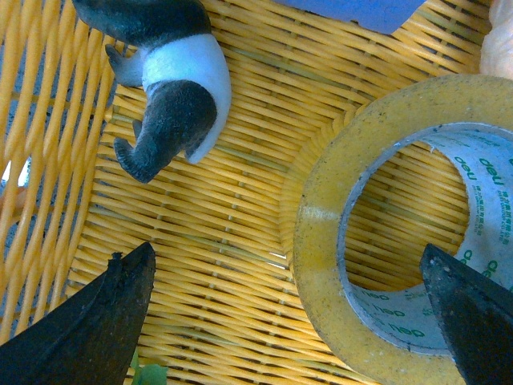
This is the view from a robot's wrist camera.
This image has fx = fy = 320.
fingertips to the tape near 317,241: 1.0 centimetres.
